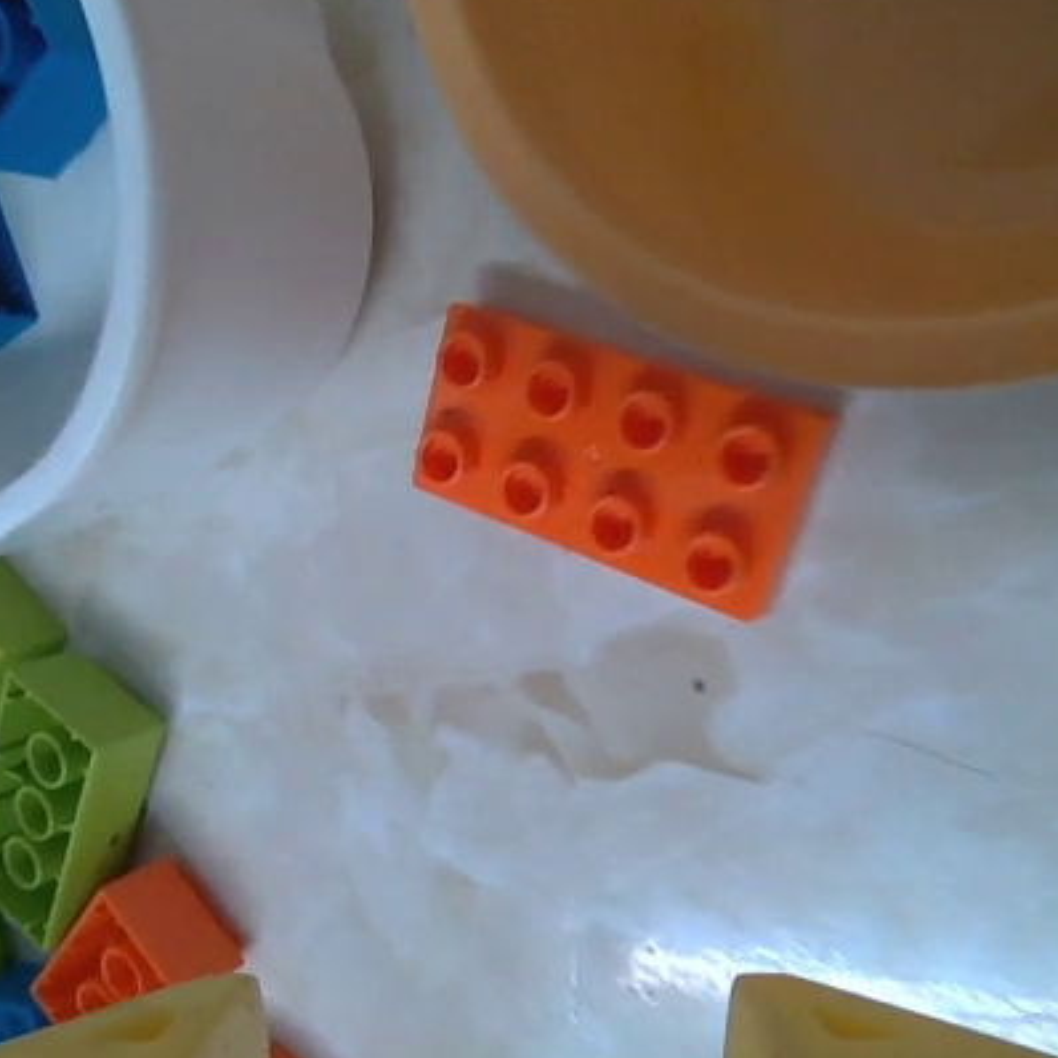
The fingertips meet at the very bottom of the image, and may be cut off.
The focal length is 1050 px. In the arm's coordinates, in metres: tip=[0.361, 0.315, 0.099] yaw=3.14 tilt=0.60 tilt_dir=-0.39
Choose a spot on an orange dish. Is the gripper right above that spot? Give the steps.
Orange dish: at (836, 195)
Going straight down, the gripper lands at: (791, 744)
Error right in the picture ≈ 0.004 m
Error up in the picture ≈ 0.080 m
Picture right, in the arm's axes = (cos(yaw), sin(yaw)) = (cos(3.14), sin(3.14)) = (-1.000, 0.002)
Picture up, in the arm's axes = (-sin(yaw), cos(yaw)) = (-0.002, -1.000)
Move = error right × picture right + error up × picture up = 0.004 × (-1.000, 0.002) + 0.080 × (-0.002, -1.000) = (-0.004, -0.080) m
Target = tip + move = (0.361, 0.315) + (-0.004, -0.080) = (0.357, 0.235) m
Length of the move = √((-0.004)² + (-0.080)²) = 0.080 m
Lined up (within 0.02 m)? 0.080 ≥ 0.02, so no
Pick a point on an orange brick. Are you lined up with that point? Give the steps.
Orange brick: at (623, 461)
Going straight down, the gripper lands at: (791, 744)
Error right in the picture ≈ -0.025 m
Error up in the picture ≈ 0.044 m
Picture right, in the arm's axes = (cos(yaw), sin(yaw)) = (cos(3.14), sin(3.14)) = (-1.000, 0.002)
Picture up, in the arm's axes = (-sin(yaw), cos(yaw)) = (-0.002, -1.000)
Move = error right × picture right + error up × picture up = -0.025 × (-1.000, 0.002) + 0.044 × (-0.002, -1.000) = (0.025, -0.044) m
Target = tip + move = (0.361, 0.315) + (0.025, -0.044) = (0.386, 0.271) m
Length of the move = √(0.025² + (-0.044)²) = 0.051 m
Lined up (within 0.02 m)? 0.051 ≥ 0.02, so no
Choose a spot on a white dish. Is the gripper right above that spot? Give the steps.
White dish: at (237, 248)
Going straight down, the gripper lands at: (791, 744)
Error right in the picture ≈ -0.065 m
Error up in the picture ≈ 0.074 m
Picture right, in the arm's axes = (cos(yaw), sin(yaw)) = (cos(3.14), sin(3.14)) = (-1.000, 0.002)
Picture up, in the arm's axes = (-sin(yaw), cos(yaw)) = (-0.002, -1.000)
Move = error right × picture right + error up × picture up = -0.065 × (-1.000, 0.002) + 0.074 × (-0.002, -1.000) = (0.065, -0.074) m
Target = tip + move = (0.361, 0.315) + (0.065, -0.074) = (0.426, 0.241) m
Length of the move = √(0.065² + (-0.074)²) = 0.098 m
Lined up (within 0.02 m)? 0.098 ≥ 0.02, so no
